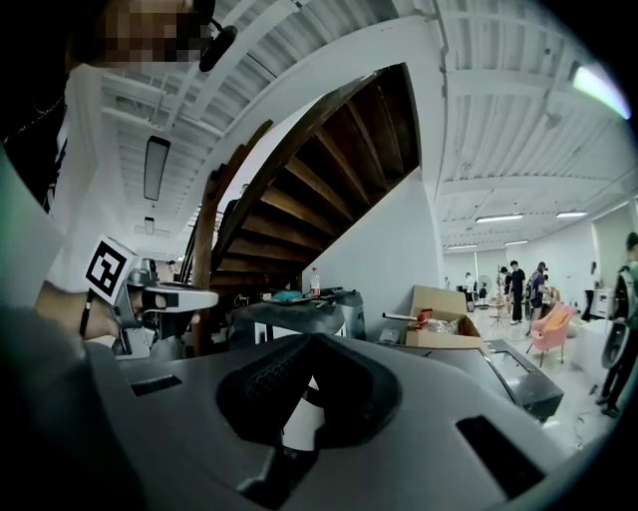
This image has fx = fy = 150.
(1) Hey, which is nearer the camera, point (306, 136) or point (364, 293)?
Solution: point (306, 136)
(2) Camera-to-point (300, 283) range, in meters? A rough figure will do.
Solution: approximately 2.3 m
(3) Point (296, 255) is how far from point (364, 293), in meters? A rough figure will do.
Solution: approximately 1.0 m
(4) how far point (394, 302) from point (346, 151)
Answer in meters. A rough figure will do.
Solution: approximately 1.6 m
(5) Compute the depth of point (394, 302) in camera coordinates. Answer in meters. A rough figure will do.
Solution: approximately 1.6 m
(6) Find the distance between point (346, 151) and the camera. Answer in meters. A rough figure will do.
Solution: approximately 1.1 m
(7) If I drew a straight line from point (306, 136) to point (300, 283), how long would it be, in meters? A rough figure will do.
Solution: approximately 1.9 m
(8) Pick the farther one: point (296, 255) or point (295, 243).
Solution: point (296, 255)
